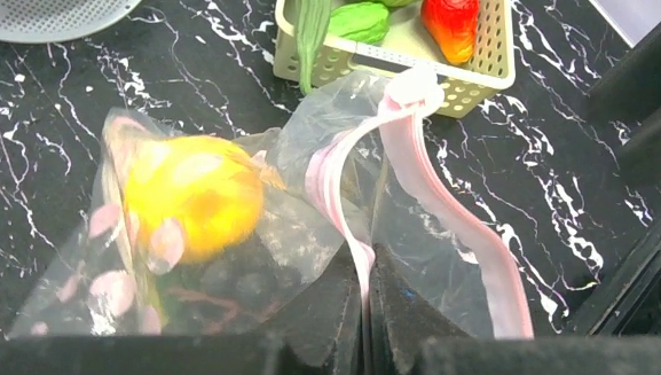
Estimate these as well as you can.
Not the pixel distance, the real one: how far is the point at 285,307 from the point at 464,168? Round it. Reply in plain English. Measured in 3D, the distance from the point at 285,307 to the point at 464,168 is 0.41 meters.
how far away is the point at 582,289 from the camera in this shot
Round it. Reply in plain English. The distance between the camera and the point at 582,289 comes out to 0.46 meters.
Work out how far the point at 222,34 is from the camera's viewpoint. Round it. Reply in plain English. The point at 222,34 appears at a camera distance of 0.46 meters.
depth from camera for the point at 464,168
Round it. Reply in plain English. The distance from the camera to the point at 464,168 is 0.48 meters.
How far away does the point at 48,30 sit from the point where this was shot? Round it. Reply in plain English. The point at 48,30 lies at roughly 0.42 meters from the camera.
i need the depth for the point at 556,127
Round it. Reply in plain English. The distance between the camera and the point at 556,127 comes out to 0.52 meters.
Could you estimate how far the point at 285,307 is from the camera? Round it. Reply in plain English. The range from the camera to the point at 285,307 is 0.09 meters.
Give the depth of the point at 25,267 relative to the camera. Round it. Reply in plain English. The estimated depth of the point at 25,267 from the camera is 0.36 meters.
